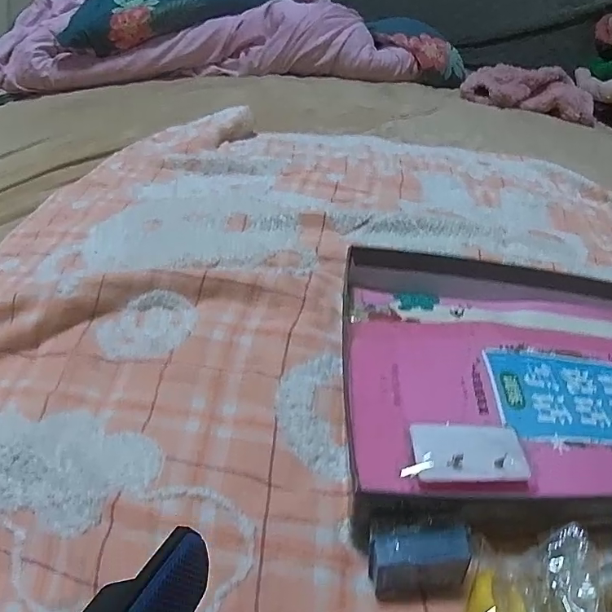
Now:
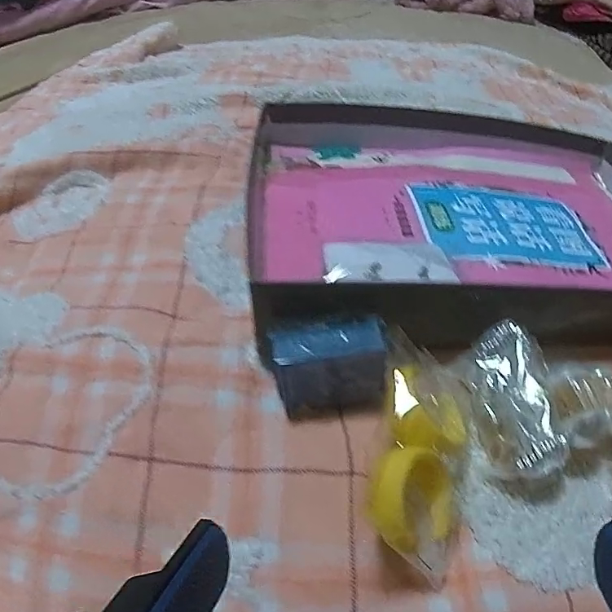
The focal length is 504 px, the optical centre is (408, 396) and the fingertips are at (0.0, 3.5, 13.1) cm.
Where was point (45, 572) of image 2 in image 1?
out of view
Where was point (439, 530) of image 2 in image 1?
out of view
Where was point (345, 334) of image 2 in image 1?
[437, 541]
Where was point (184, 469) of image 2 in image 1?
out of view
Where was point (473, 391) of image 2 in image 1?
[536, 583]
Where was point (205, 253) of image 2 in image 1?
[295, 414]
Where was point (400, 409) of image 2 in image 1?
out of view
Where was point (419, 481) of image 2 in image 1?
out of view
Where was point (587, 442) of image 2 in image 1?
out of view
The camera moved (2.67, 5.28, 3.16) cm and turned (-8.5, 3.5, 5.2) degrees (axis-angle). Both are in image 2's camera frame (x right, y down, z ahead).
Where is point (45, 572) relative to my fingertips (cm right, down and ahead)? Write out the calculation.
In image 1: out of view, so can't triangulate
Depth by eye ~ 13.6 cm
Right of the camera ~ -12.9 cm
Down from the camera ~ 6.2 cm
From the fingertips = (right, down, depth) - fingertips = (-12.9, 6.2, 13.6) - (0.0, 3.5, 13.1) = (-12.9, 2.7, 0.5) cm
If I closed now, would that point be between the fingertips? no
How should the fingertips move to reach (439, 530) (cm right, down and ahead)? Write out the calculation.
In image 1: out of view, so can't triangulate
Depth by eye ~ 16.7 cm
Right of the camera ~ 1.1 cm
Down from the camera ~ 4.6 cm
From the fingertips = (right, down, depth) - fingertips = (1.1, 4.6, 16.7) - (0.0, 3.5, 13.1) = (1.1, 1.1, 3.6) cm
If I closed now, would that point be between the fingertips? no
